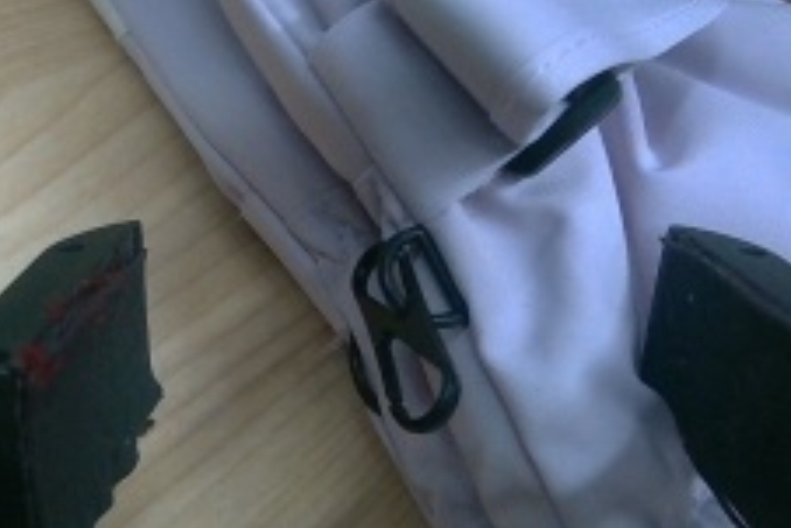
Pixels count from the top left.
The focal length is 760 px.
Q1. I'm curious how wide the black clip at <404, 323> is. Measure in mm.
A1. Roughly 12 millimeters.

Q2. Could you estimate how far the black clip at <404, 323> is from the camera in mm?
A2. 91 millimeters from the camera.

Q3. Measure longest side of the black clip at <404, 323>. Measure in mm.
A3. close to 22 millimeters

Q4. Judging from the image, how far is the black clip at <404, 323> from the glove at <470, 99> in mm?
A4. Somewhere around 28 millimeters.

